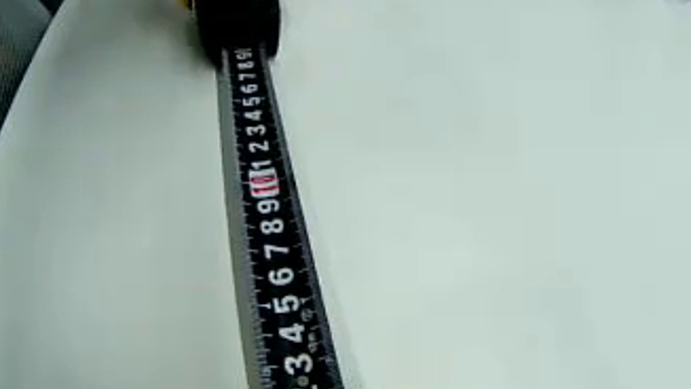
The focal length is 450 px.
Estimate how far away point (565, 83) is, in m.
0.225
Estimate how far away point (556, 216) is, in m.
0.168
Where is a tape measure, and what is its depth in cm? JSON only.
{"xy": [282, 313], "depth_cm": 13.5}
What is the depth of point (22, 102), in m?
0.234
